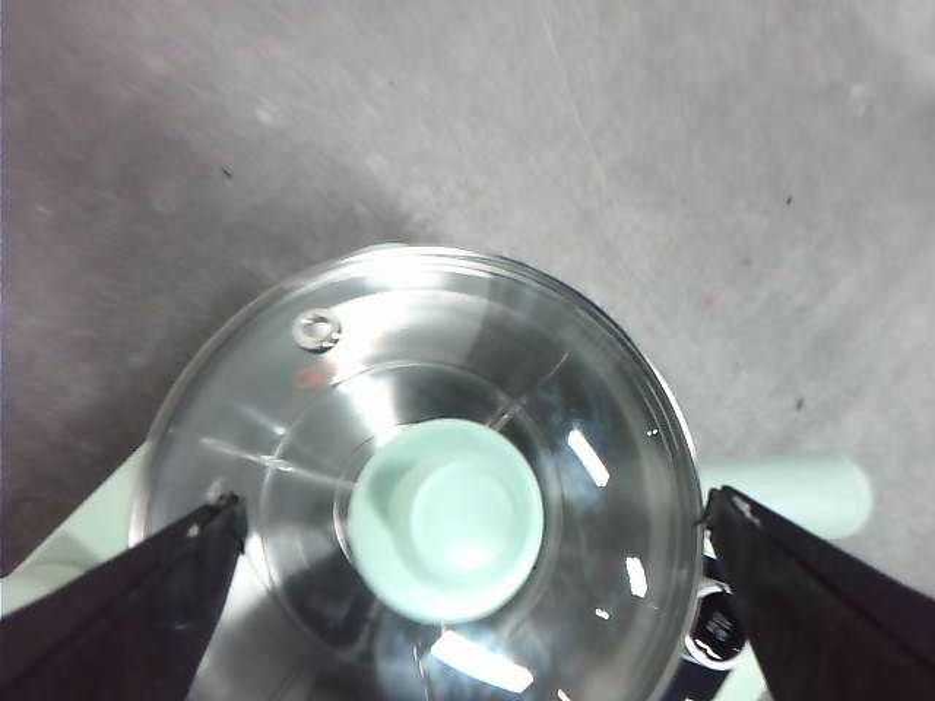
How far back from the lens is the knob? 0.144 m
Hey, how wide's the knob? 0.049 m
